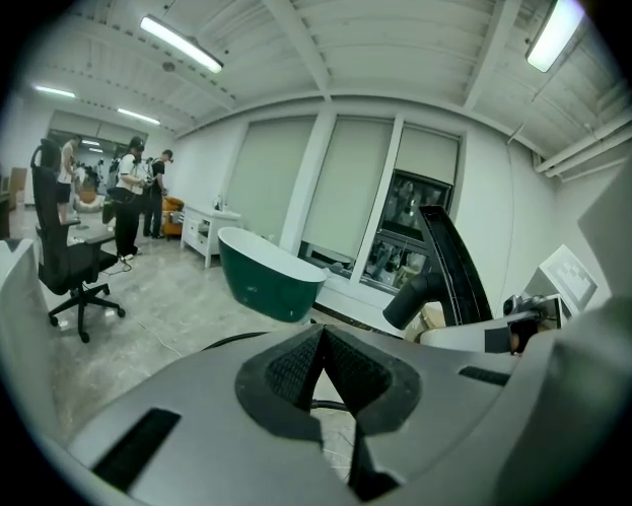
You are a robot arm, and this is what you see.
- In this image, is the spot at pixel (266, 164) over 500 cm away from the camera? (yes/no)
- No.
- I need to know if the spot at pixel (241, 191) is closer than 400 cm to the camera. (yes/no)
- Yes.
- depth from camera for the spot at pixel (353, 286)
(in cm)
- 163 cm.
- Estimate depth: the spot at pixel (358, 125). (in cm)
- 160 cm.
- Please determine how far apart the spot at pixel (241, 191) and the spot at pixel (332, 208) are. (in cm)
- 157 cm.
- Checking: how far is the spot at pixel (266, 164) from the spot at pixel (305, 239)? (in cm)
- 134 cm.
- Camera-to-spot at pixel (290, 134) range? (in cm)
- 193 cm.
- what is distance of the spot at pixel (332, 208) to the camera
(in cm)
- 184 cm.
